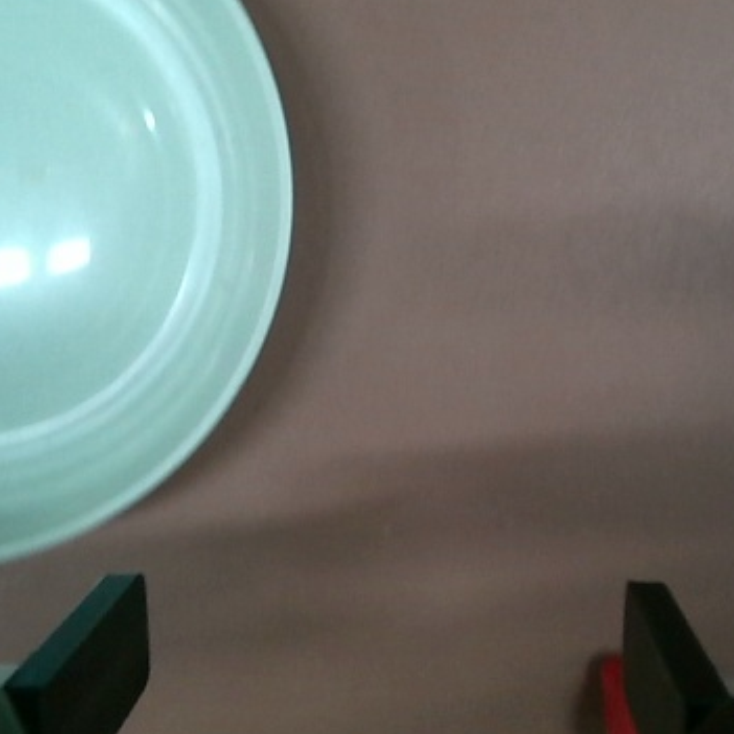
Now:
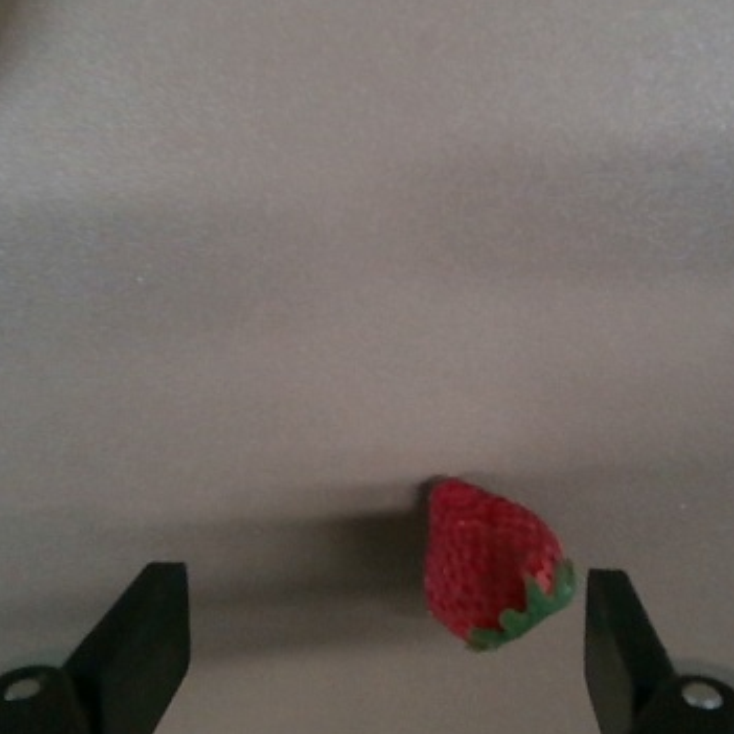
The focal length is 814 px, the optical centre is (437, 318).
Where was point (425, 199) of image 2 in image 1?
[585, 456]
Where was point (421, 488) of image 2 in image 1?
[590, 662]
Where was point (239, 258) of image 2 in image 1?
[458, 507]
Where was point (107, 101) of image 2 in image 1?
[366, 408]
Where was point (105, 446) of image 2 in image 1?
[365, 650]
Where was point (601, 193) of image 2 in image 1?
[705, 441]
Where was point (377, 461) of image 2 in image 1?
[560, 643]
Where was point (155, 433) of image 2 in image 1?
[401, 637]
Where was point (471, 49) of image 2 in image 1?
[611, 352]
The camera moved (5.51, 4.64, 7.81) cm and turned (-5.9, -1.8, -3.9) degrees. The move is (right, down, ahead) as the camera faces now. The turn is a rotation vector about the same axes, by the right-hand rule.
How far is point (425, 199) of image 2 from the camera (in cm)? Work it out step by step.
In image 1: (585, 456)
Lens distortion: small
Without the rotation = (585, 456) rotated by (5.9, 1.8, 3.9) degrees = (603, 382)
Disparity in y = 382 - 199 = 183 px
Pixels from centre = 382 - 318 = 64 px
Depth = (focal length * move down - pixels from centre * move ahead) / disparity = (814 * 4.64 - 64 * 7.81) / 183 = (3776.96 - 499.84) / 183 = 3277.12 / 183 = 17.9 cm
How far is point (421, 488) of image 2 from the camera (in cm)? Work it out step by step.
In image 1: (590, 662)
Lens distortion: small
Without the rotation = (590, 662) rotated by (5.9, 1.8, 3.9) degrees = (590, 579)
Disparity in x = 590 - 421 = 169 px
Pixels from centre = 590 - 437 = 153 px
Depth = (focal length * move right - pixels from centre * move ahead) / disparity = (814 * 5.51 - 153 * 7.81) / 169 = (4485.14 - 1194.93) / 169 = 3290.21 / 169 = 19.5 cm
